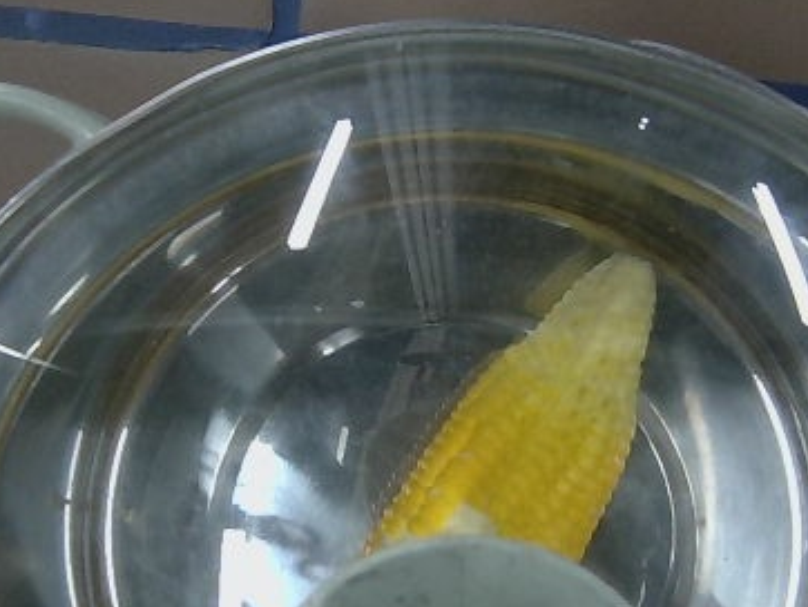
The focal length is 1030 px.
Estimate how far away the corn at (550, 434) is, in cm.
24.3
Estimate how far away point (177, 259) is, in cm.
22.1
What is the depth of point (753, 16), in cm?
31.5
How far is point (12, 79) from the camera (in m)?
0.323
